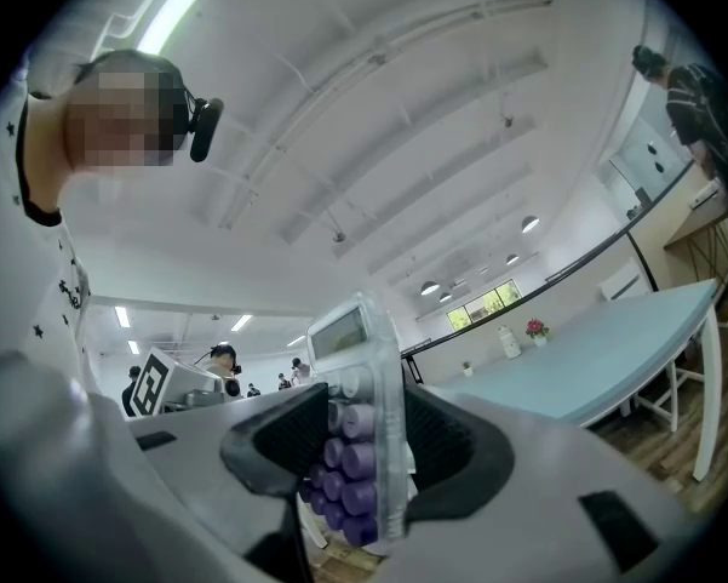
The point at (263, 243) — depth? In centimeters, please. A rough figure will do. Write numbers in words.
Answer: two hundred seventy-four centimetres
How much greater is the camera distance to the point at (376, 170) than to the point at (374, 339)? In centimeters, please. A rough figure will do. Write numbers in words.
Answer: two hundred fifty-six centimetres
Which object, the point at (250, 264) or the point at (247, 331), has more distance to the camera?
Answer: the point at (247, 331)
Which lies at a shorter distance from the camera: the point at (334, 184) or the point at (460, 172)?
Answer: the point at (334, 184)
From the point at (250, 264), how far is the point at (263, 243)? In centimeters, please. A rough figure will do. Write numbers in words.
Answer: fifty-two centimetres
